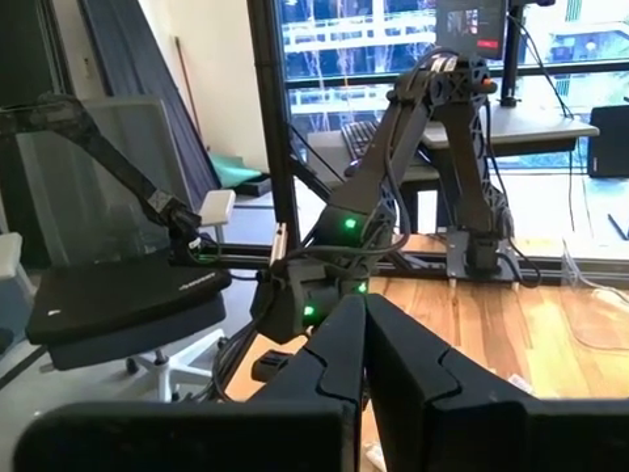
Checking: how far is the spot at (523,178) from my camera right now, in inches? That's 138.8 in.
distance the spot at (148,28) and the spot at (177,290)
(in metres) Roughly 2.431 m in a straight line.
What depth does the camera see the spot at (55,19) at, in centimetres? Depth: 244.4 cm.
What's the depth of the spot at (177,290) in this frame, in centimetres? Maybe 132.7 cm.
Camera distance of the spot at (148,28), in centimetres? Depth: 298.5 cm.
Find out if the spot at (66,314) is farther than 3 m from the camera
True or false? false
